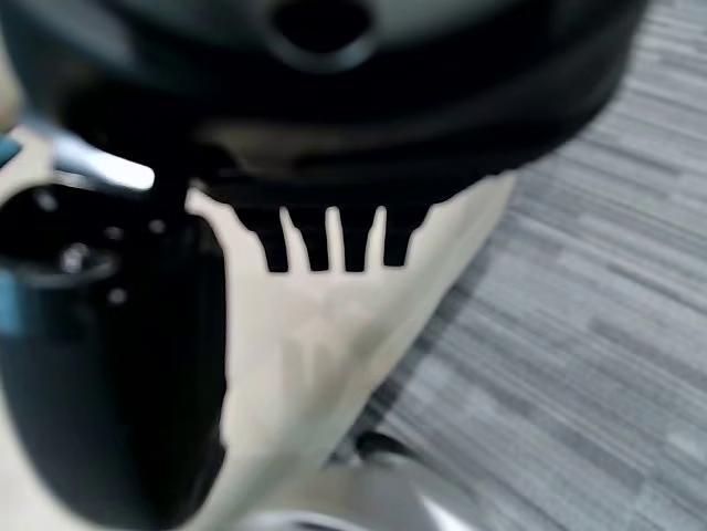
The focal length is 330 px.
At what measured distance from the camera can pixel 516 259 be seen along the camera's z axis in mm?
681

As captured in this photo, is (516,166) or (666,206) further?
(666,206)

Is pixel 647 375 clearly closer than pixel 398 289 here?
No

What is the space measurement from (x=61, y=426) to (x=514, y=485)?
2.043 ft

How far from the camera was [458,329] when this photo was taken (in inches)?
25.16

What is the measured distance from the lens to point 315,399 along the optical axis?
0.920 ft

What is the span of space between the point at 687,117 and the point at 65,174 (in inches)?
45.00

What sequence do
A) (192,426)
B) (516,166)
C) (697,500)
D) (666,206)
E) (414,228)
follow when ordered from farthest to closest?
(666,206) → (697,500) → (414,228) → (192,426) → (516,166)

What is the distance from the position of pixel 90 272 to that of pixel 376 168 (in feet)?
0.18

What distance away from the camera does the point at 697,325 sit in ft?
1.88

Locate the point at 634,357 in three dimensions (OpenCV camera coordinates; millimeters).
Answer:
(482, 139, 569)

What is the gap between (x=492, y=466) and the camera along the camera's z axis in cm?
53.6

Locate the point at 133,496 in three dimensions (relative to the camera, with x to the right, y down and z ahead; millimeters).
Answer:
(-55, 55, 83)

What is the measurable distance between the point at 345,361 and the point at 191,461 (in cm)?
20.2

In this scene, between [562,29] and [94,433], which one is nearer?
[562,29]

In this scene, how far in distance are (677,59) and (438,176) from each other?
1249 millimetres

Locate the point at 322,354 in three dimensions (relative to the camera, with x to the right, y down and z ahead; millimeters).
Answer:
(-25, 63, 270)

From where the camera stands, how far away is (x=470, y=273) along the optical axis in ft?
2.25

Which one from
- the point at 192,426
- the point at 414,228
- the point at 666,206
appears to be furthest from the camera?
the point at 666,206

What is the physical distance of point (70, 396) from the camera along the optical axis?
0.07 meters

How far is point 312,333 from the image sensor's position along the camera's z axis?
264 millimetres

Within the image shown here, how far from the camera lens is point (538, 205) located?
0.73 m

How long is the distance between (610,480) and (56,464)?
2.226 ft
